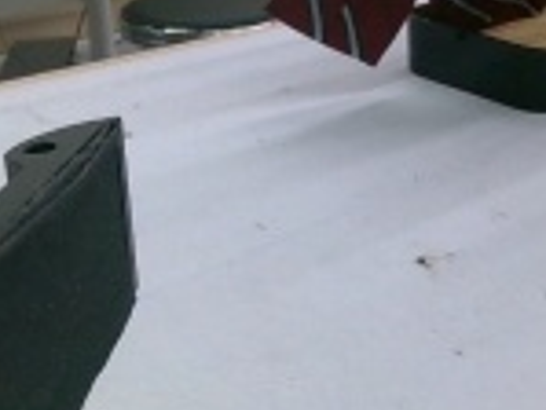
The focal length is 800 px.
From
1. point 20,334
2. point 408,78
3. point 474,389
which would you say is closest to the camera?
point 20,334

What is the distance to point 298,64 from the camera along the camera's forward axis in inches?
16.57

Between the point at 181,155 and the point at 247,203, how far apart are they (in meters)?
0.051

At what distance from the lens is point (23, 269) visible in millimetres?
81

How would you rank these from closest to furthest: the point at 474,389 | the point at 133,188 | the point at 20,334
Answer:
the point at 20,334, the point at 474,389, the point at 133,188

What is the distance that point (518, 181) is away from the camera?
29.1 centimetres

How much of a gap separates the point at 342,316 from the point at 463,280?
0.040m

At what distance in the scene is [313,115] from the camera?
0.355m

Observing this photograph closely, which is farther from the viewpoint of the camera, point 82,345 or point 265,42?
point 265,42

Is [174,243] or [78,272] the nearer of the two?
[78,272]

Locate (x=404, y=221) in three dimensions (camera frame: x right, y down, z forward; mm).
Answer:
(45, 5, 269)

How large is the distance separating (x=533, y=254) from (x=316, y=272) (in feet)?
0.224

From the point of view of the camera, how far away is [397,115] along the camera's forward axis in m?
0.351

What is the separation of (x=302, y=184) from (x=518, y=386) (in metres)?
0.124

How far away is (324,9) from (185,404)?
20.6cm

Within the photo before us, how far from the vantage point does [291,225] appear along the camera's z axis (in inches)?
10.69

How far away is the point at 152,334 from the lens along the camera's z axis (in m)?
0.224

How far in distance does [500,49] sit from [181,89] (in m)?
0.153

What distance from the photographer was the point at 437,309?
225 mm

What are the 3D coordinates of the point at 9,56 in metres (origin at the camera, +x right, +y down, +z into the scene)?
(-0.765, -0.439, 2.391)

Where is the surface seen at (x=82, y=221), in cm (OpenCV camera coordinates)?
(-2.1, 0.2, 9.4)

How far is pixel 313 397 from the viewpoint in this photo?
0.650ft

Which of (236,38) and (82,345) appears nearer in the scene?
(82,345)
